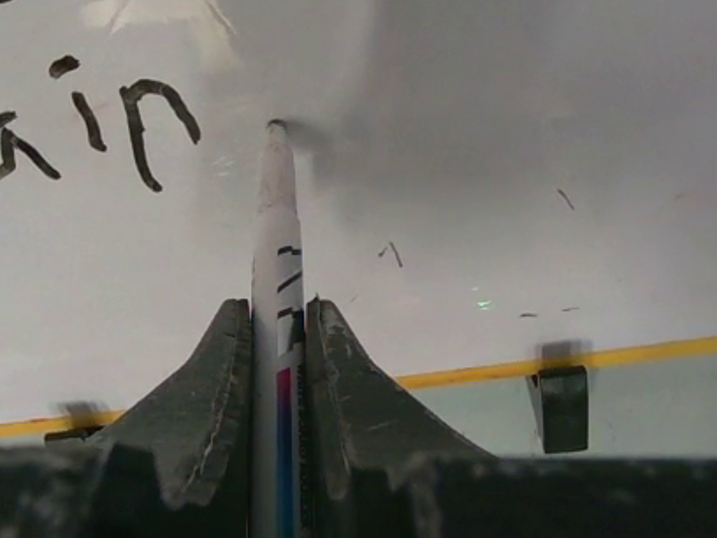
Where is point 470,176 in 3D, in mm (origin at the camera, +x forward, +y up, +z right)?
(187, 23, 27)

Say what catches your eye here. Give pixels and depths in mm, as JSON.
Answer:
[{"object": "white marker", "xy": [273, 229], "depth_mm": 152}]

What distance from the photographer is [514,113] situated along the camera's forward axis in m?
0.175

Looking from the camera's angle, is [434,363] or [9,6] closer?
[9,6]

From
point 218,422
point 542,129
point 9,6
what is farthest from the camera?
point 542,129

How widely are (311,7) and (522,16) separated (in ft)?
0.145

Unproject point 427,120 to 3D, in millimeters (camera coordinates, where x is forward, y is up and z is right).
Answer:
(176, 34, 16)

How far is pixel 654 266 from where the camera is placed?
208mm

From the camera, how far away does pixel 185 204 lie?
0.619 feet

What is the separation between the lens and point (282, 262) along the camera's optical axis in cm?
14.5

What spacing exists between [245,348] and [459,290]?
0.346ft

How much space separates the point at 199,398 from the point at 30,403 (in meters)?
0.171

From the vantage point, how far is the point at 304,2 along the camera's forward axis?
155 mm

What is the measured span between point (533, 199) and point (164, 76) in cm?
9.4

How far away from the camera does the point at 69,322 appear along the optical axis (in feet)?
0.706

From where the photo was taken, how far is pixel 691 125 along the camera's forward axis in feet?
0.589

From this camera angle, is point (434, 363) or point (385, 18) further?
point (434, 363)

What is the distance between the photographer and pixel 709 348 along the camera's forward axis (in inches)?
9.04
